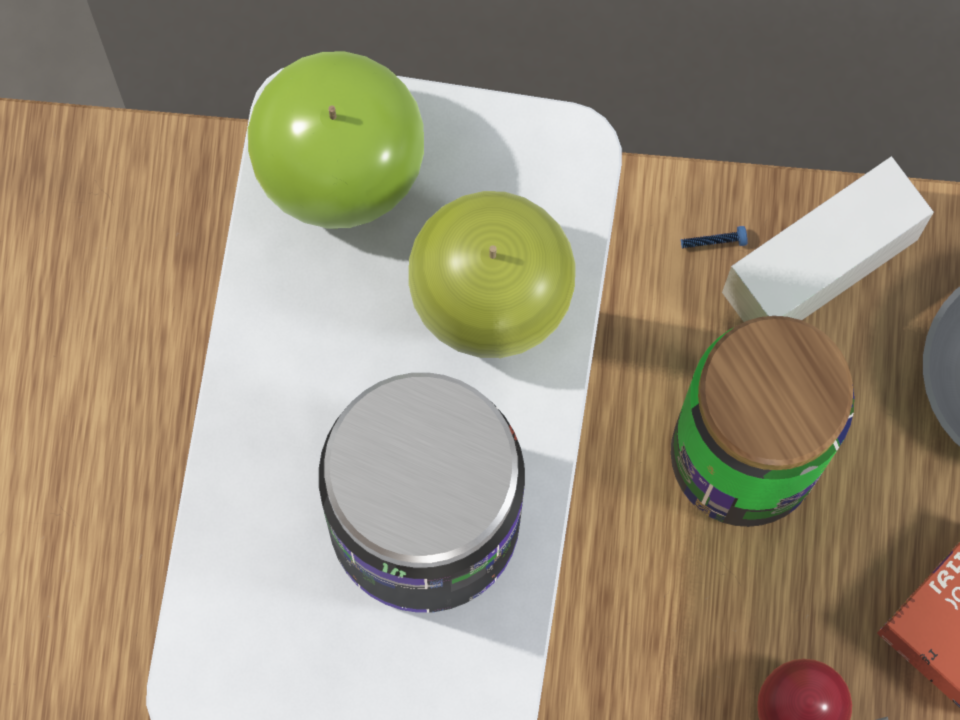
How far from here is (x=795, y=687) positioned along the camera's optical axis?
4.540 feet

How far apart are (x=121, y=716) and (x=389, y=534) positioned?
1.332 ft

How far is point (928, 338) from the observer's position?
4.701 ft

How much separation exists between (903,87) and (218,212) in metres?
0.725

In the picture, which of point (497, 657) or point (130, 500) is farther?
point (130, 500)

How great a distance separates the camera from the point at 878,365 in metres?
1.458

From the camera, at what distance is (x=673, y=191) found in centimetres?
147.5

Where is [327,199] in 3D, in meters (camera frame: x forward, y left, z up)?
(1.144, 0.057, 0.059)

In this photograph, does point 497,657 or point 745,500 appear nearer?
point 497,657

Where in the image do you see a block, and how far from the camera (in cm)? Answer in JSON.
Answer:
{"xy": [830, 247], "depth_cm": 141.6}

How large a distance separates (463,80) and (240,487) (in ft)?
3.267

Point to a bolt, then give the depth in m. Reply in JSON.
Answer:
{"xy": [717, 239], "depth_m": 1.464}

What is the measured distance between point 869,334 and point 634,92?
69.0 cm

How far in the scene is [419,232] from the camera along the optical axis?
1.157m

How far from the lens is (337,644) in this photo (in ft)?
3.796

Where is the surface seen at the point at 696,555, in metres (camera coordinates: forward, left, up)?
(1.438, -0.101, -0.091)

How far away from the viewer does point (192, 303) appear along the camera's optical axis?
1462mm

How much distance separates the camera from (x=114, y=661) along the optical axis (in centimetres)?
142.5

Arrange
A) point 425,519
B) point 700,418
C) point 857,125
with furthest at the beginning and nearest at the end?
point 857,125 → point 700,418 → point 425,519
